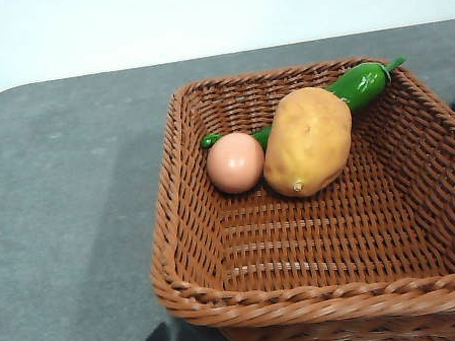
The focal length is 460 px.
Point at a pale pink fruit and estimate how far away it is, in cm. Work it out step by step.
Position in the image: (236, 162)
Opposite edges: (231, 193), (238, 133)
Apparent size = √((238 − 231)² + (193 − 133)²) = 60 px
True size ≈ 4.8 cm
Depth = focal length × true size ÷ apparent size = 460 × 4.8 ÷ 60 = 36.8 cm
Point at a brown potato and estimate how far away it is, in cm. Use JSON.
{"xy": [308, 142], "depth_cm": 30.3}
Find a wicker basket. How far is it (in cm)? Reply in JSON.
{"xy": [328, 305], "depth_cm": 19.1}
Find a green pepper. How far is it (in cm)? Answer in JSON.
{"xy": [359, 82], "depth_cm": 37.3}
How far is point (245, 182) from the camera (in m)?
0.336
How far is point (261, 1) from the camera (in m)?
0.660
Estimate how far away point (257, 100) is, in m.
0.424
